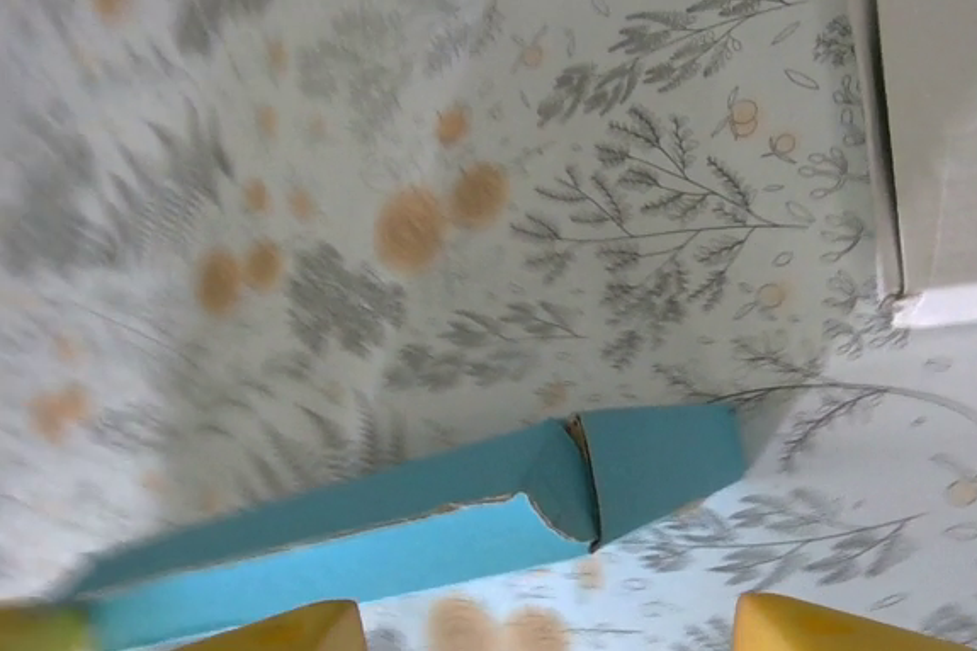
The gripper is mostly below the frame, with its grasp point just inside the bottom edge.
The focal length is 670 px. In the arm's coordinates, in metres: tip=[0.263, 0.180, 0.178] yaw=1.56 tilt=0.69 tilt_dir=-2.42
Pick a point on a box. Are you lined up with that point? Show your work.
Box: at (534, 497)
Where the gripper would land, going straight down: (767, 495)
Error right in the image ≈ -0.013 m
Error up in the image ≈ 0.016 m
Image right, in the arm's axes = (cos(yaw), sin(yaw)) = (cos(1.56), sin(1.56)) = (0.011, 1.000)
Image up, in the arm's axes = (-sin(yaw), cos(yaw)) = (-1.000, 0.011)
Move = error right · image right + error up · image up = -0.013 · (0.011, 1.000) + 0.016 · (-1.000, 0.011) = (-0.016, -0.013) m
Goal = tip + move = (0.263, 0.180) + (-0.016, -0.013) = (0.247, 0.167) m
Distance to move = √((-0.016)² + (-0.013)²) = 0.021 m
Lined up (within 0.02 m)? 0.021 ≥ 0.02, so no
